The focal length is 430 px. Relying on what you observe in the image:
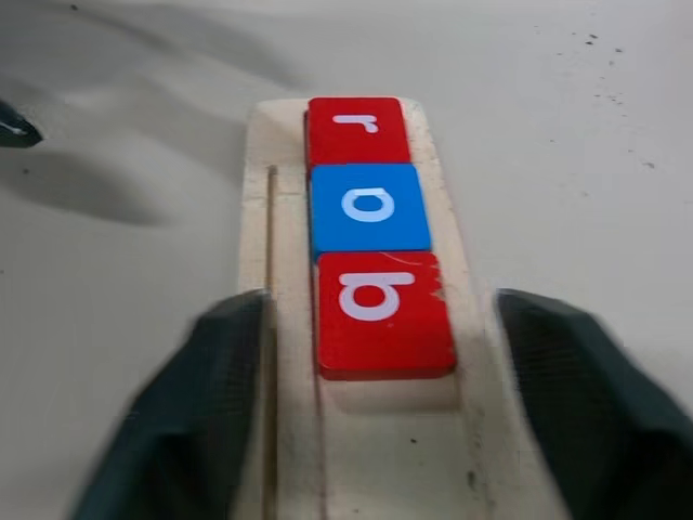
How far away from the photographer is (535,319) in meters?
0.084

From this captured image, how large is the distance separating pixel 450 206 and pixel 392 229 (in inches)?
1.07

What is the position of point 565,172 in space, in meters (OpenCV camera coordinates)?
(0.075, -0.029, 0.141)

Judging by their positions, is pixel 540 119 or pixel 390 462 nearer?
pixel 390 462

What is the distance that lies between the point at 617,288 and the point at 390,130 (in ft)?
0.263

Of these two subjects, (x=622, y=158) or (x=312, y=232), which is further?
(x=622, y=158)

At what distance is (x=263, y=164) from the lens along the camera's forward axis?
0.446 ft

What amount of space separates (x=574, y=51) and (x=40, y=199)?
0.688 feet

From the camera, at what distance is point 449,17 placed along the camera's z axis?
188 mm

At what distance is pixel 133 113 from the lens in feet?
0.496

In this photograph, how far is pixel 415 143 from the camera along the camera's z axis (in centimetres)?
14.2

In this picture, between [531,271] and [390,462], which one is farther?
[531,271]

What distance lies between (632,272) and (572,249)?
0.057 feet

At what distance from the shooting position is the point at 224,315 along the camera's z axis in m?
0.082

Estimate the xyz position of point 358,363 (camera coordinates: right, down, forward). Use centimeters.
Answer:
(0.4, 2.2, 9.1)

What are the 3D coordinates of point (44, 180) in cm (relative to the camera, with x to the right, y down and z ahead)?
(-9.3, -2.5, 13.2)

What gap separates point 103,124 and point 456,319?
135 millimetres

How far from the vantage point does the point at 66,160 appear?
0.137m

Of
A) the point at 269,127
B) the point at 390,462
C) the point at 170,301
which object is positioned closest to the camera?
the point at 390,462

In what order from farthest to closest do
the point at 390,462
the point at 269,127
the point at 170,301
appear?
the point at 269,127
the point at 170,301
the point at 390,462

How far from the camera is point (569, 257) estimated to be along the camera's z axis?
12.2 cm

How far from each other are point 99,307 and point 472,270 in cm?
10.0

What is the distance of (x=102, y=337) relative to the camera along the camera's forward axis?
10.5 centimetres
